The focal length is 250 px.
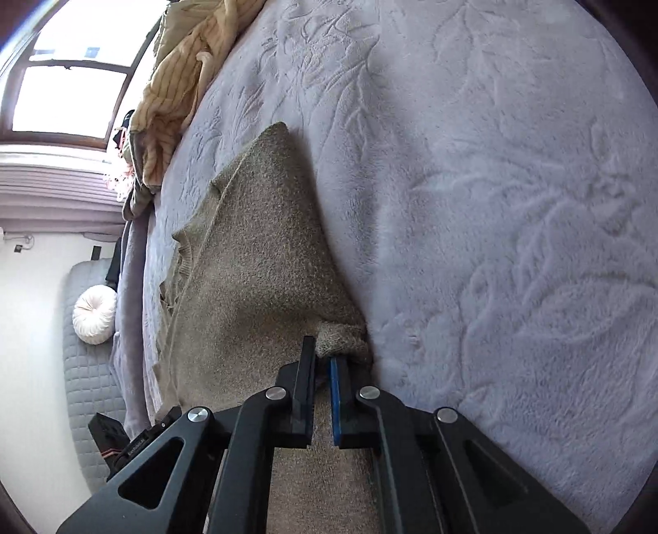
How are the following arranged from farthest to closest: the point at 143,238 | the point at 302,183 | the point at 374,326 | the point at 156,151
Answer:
the point at 143,238
the point at 156,151
the point at 302,183
the point at 374,326

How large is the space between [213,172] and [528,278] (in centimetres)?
26.9

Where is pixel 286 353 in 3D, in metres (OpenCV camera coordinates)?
(-0.019, 0.038, 0.124)

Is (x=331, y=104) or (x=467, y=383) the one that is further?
(x=331, y=104)

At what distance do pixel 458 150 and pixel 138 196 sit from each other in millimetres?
679

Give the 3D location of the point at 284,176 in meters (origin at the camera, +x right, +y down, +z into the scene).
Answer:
(-0.021, -0.055, 0.125)

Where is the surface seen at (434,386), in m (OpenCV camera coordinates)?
(0.038, 0.036, 0.074)

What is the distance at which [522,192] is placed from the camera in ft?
0.17

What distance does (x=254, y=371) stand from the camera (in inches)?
5.56

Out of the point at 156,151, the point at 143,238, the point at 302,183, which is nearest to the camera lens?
the point at 302,183

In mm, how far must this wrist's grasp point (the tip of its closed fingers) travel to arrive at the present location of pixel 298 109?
145

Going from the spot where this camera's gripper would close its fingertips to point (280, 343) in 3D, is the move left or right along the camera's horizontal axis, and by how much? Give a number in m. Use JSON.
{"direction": "left", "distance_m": 0.023}

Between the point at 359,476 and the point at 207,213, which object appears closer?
the point at 359,476

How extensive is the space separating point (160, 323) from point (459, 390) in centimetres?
47.2

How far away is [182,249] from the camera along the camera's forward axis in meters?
0.26

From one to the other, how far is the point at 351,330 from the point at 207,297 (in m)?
0.13

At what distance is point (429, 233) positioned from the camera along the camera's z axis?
0.08m

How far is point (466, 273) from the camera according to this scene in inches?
2.76

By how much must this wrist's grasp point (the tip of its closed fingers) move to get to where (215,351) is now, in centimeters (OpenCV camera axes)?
(-8.2, 1.8, 4.4)

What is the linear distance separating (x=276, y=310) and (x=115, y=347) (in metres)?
1.46

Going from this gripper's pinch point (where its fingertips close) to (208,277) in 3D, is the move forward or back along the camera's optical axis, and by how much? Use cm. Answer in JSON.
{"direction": "forward", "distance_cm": 4.6}

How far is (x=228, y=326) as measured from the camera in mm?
154

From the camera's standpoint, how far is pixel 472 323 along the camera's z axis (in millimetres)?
67

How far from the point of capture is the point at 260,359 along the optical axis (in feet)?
0.45

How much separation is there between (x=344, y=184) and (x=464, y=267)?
6.4cm

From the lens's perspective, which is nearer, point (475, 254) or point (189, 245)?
point (475, 254)

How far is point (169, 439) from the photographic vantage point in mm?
53
